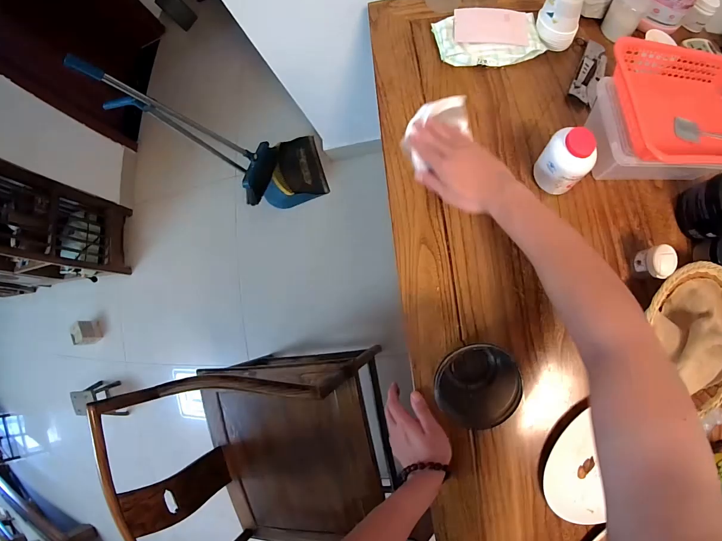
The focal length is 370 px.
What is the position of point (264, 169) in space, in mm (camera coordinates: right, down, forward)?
(-342, -340, 1210)

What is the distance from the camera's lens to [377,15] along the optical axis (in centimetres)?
56.9

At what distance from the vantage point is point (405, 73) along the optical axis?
54.4 cm

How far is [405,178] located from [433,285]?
0.532ft

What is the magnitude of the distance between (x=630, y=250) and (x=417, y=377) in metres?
0.379

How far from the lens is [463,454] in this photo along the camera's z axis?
48.9cm

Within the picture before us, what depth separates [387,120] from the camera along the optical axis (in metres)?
0.544

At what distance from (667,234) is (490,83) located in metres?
0.390

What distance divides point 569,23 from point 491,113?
0.723ft

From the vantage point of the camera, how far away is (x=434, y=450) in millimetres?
463

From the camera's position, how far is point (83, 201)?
139.1 cm

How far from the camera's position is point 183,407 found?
485.8 cm

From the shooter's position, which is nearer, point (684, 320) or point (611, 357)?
point (611, 357)

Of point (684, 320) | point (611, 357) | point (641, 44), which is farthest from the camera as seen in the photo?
point (684, 320)

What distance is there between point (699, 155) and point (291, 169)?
4.351 feet

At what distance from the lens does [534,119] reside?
492 millimetres

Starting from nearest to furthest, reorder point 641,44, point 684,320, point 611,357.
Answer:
1. point 611,357
2. point 641,44
3. point 684,320

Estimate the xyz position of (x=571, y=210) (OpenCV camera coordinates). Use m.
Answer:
(0.313, -0.086, 0.476)

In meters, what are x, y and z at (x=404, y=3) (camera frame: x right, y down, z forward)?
(0.067, -0.509, 0.562)

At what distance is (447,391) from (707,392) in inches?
17.20

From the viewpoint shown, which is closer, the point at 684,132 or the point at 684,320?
the point at 684,132

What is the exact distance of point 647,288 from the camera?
43.6 centimetres

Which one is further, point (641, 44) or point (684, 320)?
point (684, 320)
